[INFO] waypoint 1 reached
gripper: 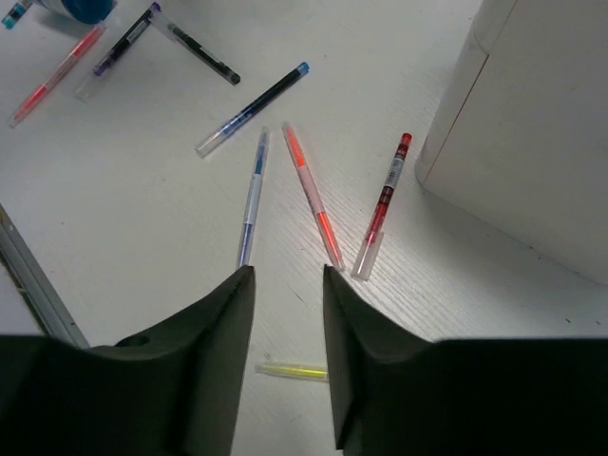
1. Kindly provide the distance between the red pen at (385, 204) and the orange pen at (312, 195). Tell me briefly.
About 0.063 m.
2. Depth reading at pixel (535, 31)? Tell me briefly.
That's 0.165 m.
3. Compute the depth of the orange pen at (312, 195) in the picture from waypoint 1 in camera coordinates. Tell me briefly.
It's 0.328 m away.
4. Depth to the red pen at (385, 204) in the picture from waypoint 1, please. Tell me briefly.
Estimated at 0.320 m.
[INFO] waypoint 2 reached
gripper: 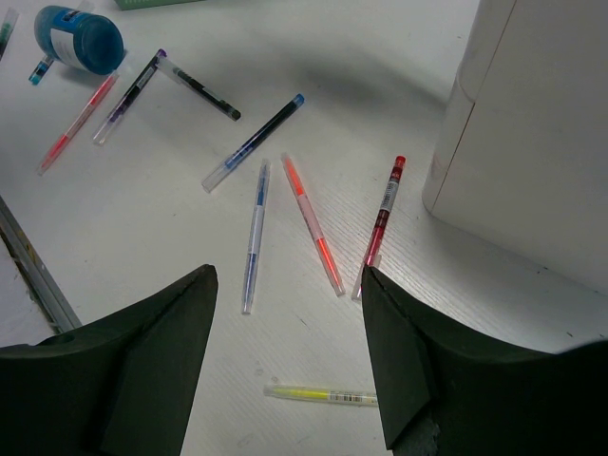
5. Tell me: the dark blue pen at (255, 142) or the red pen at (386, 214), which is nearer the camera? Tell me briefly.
Closer: the red pen
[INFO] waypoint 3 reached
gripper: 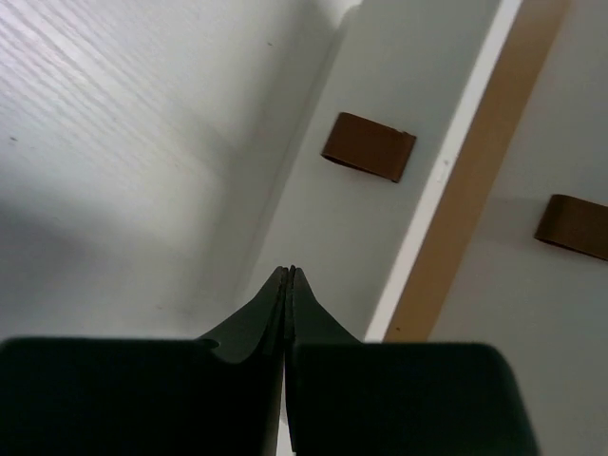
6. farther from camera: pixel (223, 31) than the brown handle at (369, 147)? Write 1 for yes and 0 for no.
1
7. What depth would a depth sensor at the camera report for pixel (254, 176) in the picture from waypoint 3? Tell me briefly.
It's roughly 0.271 m from the lens.
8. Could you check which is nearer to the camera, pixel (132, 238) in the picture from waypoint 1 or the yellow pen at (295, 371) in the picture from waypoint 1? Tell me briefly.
Closer: the yellow pen at (295, 371) in the picture from waypoint 1
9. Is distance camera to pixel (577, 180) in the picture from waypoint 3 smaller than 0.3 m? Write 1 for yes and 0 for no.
1
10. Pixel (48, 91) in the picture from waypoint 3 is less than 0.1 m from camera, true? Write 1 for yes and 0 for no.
0
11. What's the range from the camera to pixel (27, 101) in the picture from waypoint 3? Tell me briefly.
The depth is 0.170 m.
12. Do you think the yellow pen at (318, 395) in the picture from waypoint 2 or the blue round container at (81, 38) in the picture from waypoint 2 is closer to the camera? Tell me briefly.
Looks like the yellow pen.
